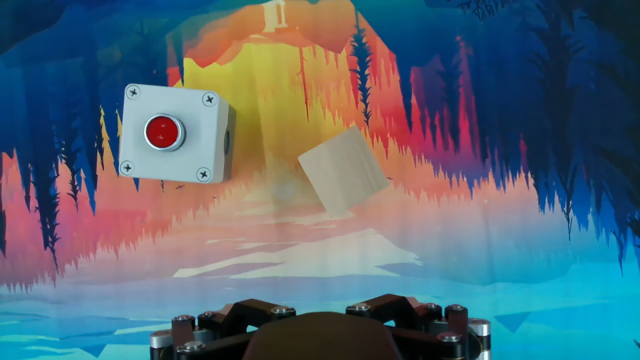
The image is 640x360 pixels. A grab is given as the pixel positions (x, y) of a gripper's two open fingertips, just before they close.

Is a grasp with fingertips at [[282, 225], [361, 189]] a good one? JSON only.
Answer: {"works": false, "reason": "finger_hits_object"}

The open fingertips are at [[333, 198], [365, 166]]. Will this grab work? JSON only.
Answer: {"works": false, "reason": "too_narrow"}

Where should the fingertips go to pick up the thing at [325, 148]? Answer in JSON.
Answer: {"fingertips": [[303, 193], [379, 150]]}

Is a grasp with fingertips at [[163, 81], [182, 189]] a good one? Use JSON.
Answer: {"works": true}

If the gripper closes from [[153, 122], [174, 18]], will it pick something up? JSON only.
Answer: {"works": false, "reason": "finger_hits_object"}

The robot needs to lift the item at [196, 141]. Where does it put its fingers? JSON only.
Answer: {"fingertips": [[171, 188], [181, 82]]}

